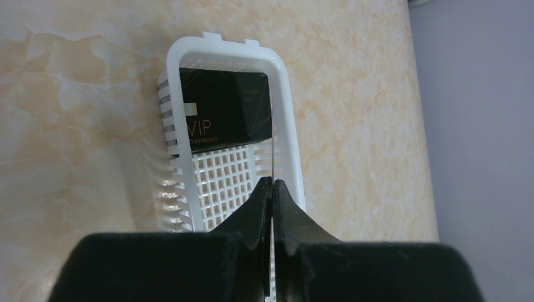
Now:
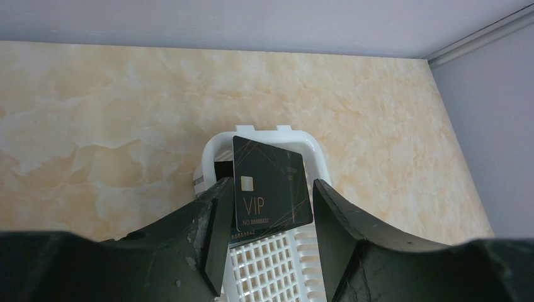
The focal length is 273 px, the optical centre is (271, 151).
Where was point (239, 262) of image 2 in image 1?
[200, 167]
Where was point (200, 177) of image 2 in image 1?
[164, 81]
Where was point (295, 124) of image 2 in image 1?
[265, 43]
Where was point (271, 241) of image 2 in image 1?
[232, 153]
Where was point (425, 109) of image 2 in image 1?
[395, 49]
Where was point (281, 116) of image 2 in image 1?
[252, 33]
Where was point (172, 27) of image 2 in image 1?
out of view
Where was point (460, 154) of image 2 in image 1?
[418, 98]
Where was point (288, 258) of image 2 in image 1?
[246, 169]
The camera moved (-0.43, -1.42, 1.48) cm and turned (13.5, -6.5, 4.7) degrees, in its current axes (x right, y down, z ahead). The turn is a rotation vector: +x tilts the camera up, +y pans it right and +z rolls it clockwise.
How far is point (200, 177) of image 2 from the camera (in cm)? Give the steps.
Same point in image 1: (164, 81)
Lens distortion: small
Without the rotation = (164, 81) rotated by (-13.5, 6.5, -4.7) degrees = (198, 155)
Parallax in y = 155 - 177 = -22 px
Pixels from centre = 155 - 151 = 4 px
Depth = (focal length * move down - pixels from centre * move ahead) / parallax = (273 * (-1.42) - 4 * 1.48) / (-22) = (-387.66 - 5.92) / (-22) = -393.58 / (-22) = 17.9 cm
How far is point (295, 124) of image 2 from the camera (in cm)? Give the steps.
Same point in image 1: (265, 43)
Lens distortion: small
Without the rotation = (265, 43) rotated by (-13.5, 6.5, -4.7) degrees = (290, 112)
Parallax in y = 112 - 124 = -12 px
Pixels from centre = 112 - 151 = -39 px
Depth = (focal length * move down - pixels from centre * move ahead) / parallax = (273 * (-1.42) - (-39) * 1.48) / (-12) = (-387.66 - (-57.72)) / (-12) = -329.94 / (-12) = 27.5 cm
